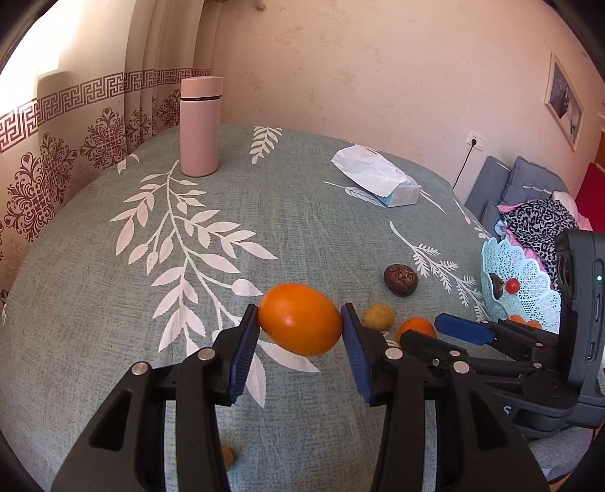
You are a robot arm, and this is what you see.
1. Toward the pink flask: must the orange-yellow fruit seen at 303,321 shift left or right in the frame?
left
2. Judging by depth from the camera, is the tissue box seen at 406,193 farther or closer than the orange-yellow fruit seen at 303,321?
farther
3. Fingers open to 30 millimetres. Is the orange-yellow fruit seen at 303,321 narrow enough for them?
nope
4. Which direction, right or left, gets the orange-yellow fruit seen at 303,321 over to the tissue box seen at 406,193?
right
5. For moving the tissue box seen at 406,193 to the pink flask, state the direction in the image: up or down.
up
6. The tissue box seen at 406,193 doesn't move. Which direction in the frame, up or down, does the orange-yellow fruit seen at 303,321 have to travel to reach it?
up
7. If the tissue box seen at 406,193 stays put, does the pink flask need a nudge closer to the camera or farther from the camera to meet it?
farther
